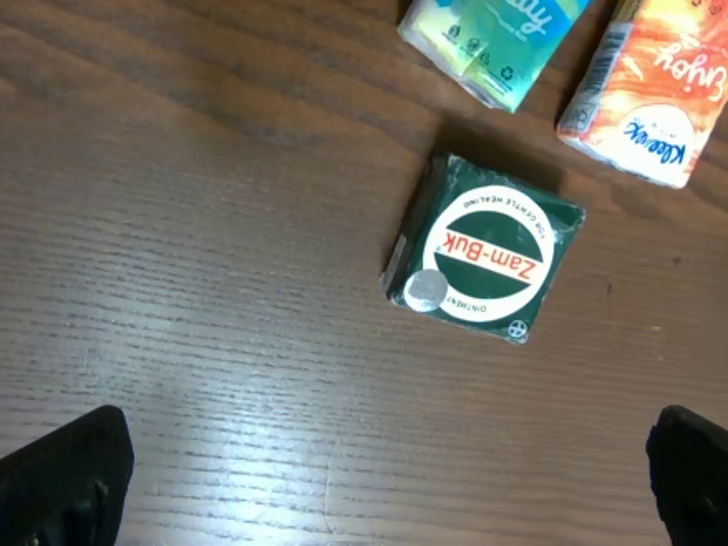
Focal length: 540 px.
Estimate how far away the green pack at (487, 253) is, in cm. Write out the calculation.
True size ≈ 6.4 cm
Edges: (405, 222), (552, 278)
Size in pixels = √((552 - 405)² + (278 - 222)²) = 157 px
Depth = focal length · true size / size in pixels = 540 · 6.4 / 157 = 22.0 cm
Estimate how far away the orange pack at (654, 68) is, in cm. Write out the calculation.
True size ≈ 5.3 cm
Edges: (602, 42), (723, 103)
Size in pixels = √((723 - 602)² + (103 - 42)²) = 136 px
Depth = focal length · true size / size in pixels = 540 · 5.3 / 136 = 21.0 cm
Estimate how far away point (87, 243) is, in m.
0.200
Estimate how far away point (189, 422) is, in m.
0.225
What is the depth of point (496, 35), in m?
0.185
